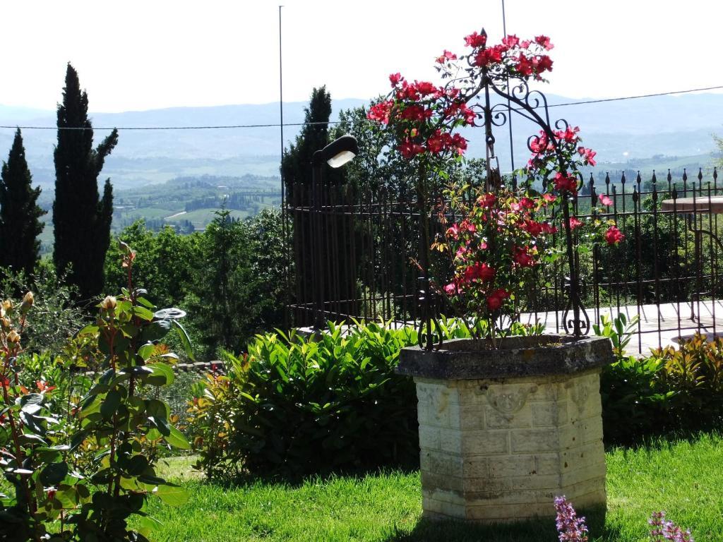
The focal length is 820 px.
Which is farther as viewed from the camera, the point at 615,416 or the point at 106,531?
the point at 615,416

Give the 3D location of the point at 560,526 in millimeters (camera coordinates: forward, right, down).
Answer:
(2518, 610, 780)

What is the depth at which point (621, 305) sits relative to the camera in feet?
53.6

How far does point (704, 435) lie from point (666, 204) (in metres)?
4.09

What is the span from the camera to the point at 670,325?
10430mm

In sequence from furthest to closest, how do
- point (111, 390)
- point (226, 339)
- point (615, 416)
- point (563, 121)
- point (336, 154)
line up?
point (226, 339) > point (336, 154) > point (615, 416) > point (563, 121) > point (111, 390)

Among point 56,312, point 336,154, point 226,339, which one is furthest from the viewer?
point 226,339

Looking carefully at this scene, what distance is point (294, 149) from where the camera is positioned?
2950 centimetres

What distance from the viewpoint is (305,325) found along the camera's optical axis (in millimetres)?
10273

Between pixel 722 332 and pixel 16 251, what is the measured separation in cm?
2562

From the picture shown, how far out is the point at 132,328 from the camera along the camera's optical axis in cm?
305

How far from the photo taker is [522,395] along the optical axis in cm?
411

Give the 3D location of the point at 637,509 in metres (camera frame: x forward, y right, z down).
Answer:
(4.48, 1.50, 1.30)

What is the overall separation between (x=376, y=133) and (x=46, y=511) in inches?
98.7

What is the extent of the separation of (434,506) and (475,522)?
260 millimetres

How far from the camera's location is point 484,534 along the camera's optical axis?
4.05 meters

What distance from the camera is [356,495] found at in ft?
16.8

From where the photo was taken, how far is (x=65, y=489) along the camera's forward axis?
305cm

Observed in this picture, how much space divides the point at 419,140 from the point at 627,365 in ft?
9.64

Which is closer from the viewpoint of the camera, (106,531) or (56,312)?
(106,531)

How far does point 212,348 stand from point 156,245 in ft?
71.7

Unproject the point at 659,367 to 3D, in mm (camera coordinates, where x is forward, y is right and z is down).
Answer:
(6496, 2347, 760)

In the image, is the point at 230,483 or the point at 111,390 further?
the point at 230,483
